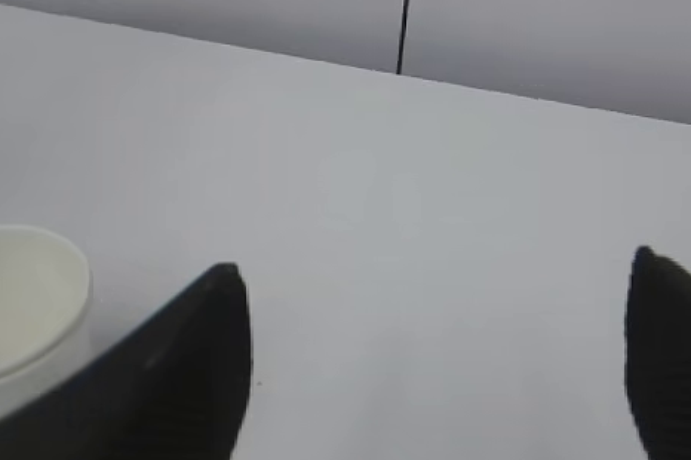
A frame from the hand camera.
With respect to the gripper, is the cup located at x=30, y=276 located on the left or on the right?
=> left
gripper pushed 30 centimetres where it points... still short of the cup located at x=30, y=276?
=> no
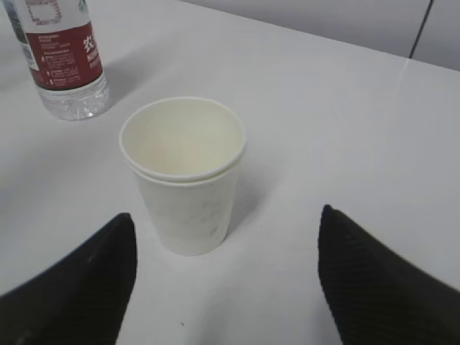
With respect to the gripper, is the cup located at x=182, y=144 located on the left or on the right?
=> left
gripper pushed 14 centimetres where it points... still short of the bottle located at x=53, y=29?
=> yes
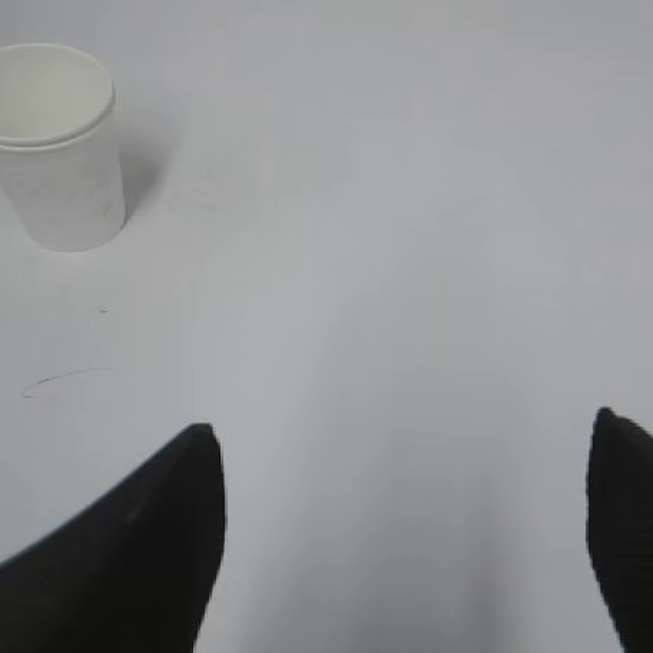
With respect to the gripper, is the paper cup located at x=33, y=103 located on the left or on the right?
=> left
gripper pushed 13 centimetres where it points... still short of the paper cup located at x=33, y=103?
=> yes
